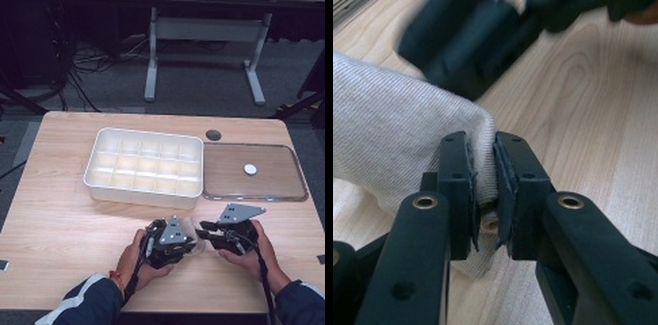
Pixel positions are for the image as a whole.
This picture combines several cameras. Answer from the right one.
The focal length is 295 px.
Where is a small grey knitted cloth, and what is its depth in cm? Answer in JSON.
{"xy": [370, 140], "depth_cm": 8.5}
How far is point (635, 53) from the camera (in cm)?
19.3
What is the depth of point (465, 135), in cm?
9.1
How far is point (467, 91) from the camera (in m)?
0.112
